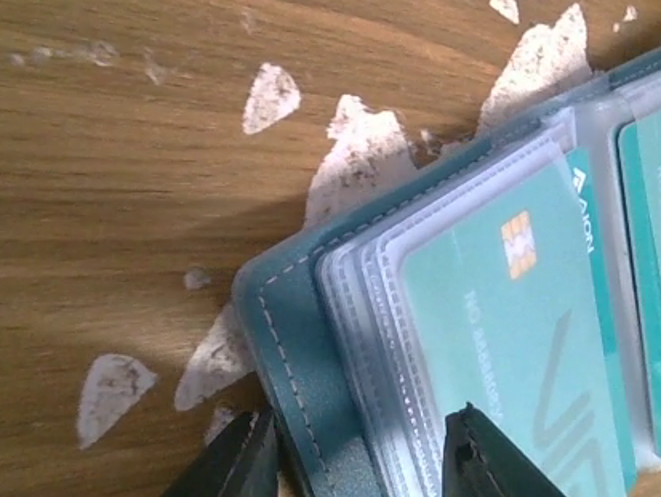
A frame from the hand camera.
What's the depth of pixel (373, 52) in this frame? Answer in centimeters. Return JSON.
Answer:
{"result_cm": 10.4}
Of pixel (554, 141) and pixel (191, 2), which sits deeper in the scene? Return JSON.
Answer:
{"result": "pixel (554, 141)"}
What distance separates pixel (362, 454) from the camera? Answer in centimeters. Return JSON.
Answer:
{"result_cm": 10.0}
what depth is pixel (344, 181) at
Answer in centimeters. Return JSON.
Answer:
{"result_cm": 10.3}
